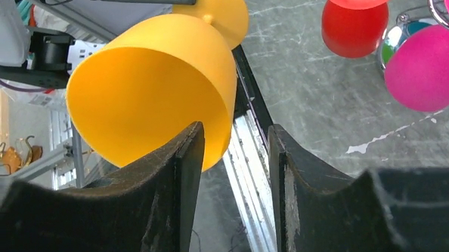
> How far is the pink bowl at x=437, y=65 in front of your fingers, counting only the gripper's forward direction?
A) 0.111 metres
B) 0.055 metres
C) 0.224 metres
A)
